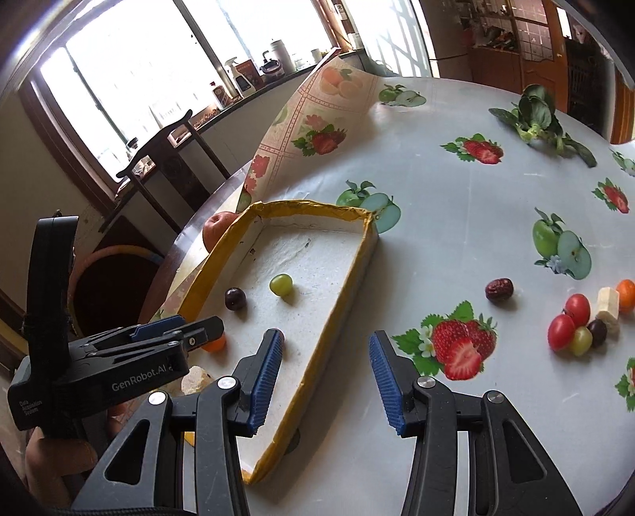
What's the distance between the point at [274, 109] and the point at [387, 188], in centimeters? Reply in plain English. 118 centimeters
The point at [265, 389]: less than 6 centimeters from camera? no
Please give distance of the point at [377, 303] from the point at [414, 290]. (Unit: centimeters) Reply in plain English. Roughly 4 centimeters in a straight line.
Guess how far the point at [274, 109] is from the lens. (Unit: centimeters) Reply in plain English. Maybe 110 centimeters.
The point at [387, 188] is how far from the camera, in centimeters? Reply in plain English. 30 centimeters, roughly.
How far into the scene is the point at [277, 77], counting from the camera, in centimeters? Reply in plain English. 103 centimeters, roughly.
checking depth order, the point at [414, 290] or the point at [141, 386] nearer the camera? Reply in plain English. That's the point at [141, 386].
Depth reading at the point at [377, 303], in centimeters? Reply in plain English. Roughly 24 centimeters.
